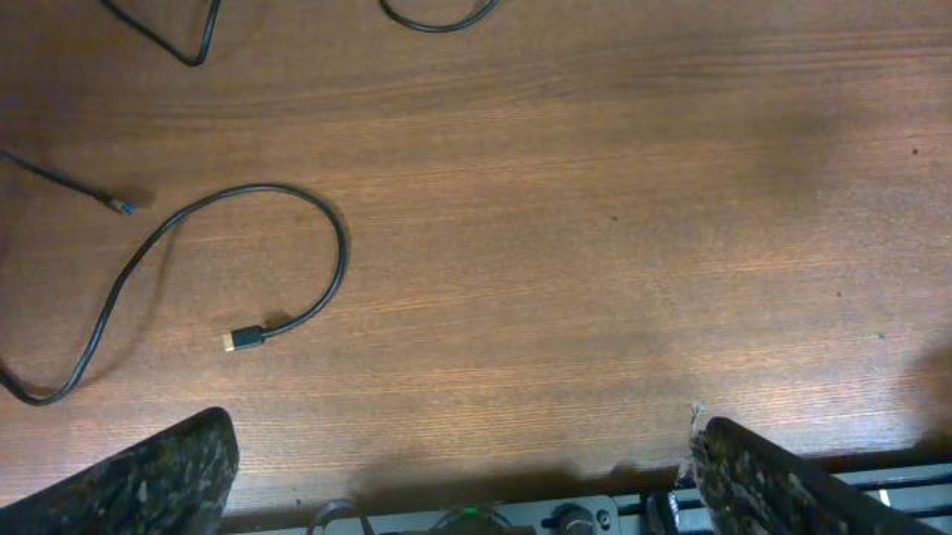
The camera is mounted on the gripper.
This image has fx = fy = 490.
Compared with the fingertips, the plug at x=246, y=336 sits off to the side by 6.9 inches left.
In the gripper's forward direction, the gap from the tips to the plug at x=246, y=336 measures 9.3 inches.
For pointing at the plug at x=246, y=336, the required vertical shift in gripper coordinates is down.
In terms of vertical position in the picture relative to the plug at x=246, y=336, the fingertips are further down.
